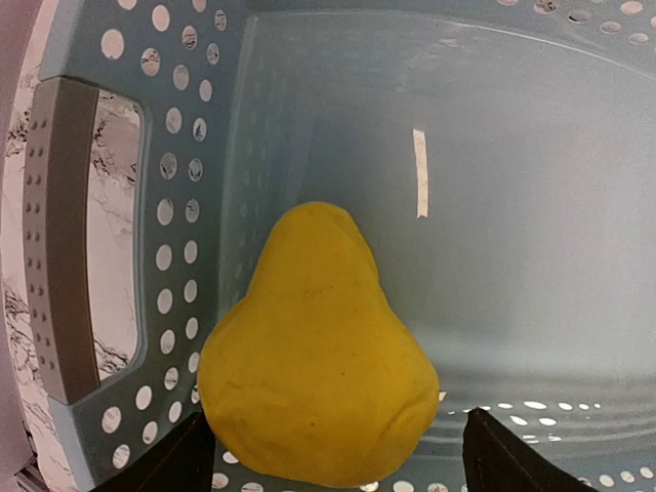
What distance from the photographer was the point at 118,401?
0.083 m

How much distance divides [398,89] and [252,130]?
5.9 centimetres

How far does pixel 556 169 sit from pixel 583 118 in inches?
1.09

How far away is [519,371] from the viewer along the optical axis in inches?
4.99

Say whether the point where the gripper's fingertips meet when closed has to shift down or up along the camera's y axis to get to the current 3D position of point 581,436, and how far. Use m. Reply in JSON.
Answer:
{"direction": "down", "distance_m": 0.038}

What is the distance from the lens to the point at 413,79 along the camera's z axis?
0.118 m

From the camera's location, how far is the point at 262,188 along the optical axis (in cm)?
13.2

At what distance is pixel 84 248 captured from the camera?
0.070 metres

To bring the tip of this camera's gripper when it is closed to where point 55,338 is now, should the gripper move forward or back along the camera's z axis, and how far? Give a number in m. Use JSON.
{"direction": "back", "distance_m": 0.031}

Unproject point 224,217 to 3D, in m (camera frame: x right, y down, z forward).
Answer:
(-0.044, -0.014, 0.135)

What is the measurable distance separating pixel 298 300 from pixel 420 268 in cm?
5.5

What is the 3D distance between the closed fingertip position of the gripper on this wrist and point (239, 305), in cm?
4.8

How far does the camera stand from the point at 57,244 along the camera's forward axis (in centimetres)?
6.2

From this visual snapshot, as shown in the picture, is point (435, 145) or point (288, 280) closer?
point (288, 280)

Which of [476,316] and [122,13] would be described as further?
[476,316]

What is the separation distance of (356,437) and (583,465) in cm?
13.8

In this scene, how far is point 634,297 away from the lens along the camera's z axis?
11.4 cm

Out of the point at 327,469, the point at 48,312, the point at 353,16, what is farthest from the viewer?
the point at 353,16

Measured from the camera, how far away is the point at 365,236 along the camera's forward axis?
0.129 metres

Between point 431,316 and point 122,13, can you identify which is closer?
point 122,13

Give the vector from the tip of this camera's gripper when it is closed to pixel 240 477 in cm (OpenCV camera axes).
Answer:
(-3.9, 3.7, 2.3)

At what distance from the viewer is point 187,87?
0.324 feet

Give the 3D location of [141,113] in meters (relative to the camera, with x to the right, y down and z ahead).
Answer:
(-0.055, -0.040, 0.082)

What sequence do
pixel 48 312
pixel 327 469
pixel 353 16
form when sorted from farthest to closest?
pixel 353 16, pixel 327 469, pixel 48 312

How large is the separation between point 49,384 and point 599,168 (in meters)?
0.201

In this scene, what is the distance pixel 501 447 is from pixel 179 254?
0.371 feet

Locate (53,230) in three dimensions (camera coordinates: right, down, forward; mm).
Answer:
(-63, -5, 60)
